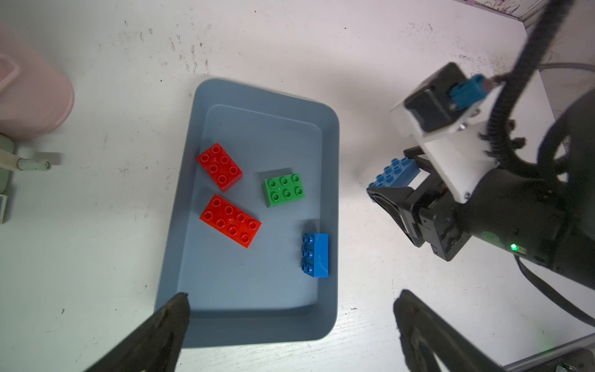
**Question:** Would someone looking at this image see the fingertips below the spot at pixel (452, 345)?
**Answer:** no

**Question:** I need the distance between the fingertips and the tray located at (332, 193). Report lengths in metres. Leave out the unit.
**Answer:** 0.198

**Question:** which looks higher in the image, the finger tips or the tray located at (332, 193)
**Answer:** the tray located at (332, 193)

